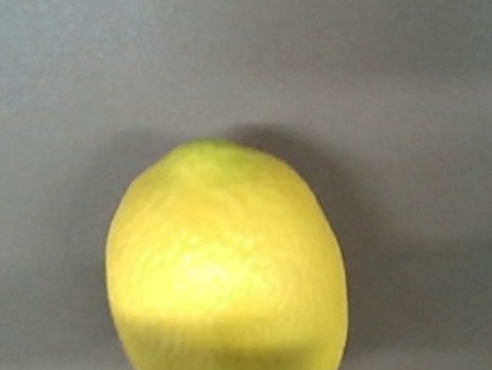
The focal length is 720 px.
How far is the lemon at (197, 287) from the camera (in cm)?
18.2
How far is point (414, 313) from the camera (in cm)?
23.3
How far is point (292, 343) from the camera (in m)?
0.175
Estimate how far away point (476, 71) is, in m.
0.215
